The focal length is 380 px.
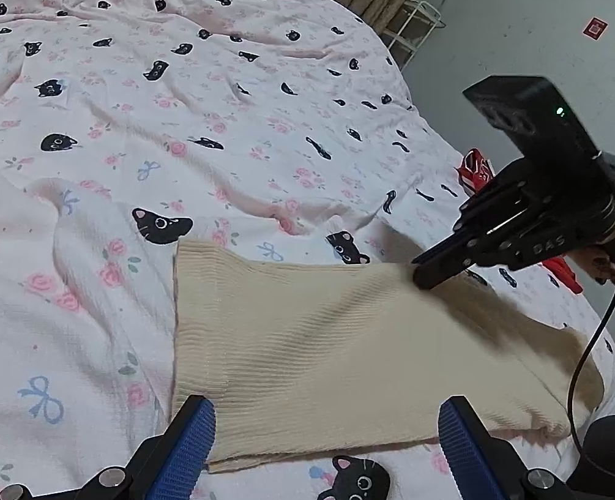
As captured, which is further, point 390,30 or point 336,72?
point 390,30

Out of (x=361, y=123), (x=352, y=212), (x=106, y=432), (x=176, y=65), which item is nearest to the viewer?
(x=106, y=432)

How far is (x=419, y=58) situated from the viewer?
1.910 m

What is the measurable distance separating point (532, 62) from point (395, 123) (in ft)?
4.037

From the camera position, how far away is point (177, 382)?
114 millimetres

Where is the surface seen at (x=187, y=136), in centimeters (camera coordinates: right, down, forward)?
(-10.3, -10.0, 30.3)

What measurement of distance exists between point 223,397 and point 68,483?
0.061 m

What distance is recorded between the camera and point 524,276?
1.549 feet

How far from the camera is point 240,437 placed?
0.112 meters

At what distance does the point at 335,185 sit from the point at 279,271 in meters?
0.163

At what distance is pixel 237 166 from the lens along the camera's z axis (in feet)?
0.950

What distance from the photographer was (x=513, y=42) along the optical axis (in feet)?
4.693

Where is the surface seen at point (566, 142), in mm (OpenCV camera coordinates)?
(143, -66, 169)

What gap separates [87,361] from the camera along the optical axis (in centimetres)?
10.5

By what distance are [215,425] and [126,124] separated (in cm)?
24.7

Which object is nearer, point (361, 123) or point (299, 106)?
point (299, 106)

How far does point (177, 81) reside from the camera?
36.3cm
